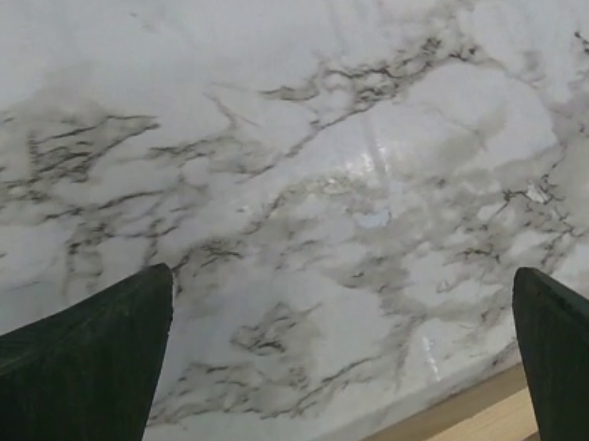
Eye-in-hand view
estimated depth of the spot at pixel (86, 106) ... 7.8 in
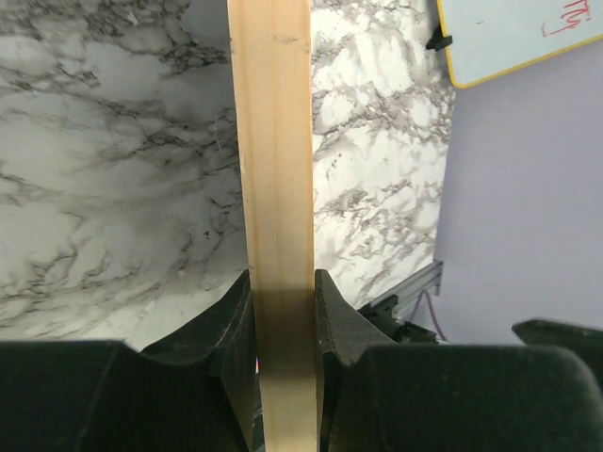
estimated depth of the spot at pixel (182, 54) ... 12.4 in
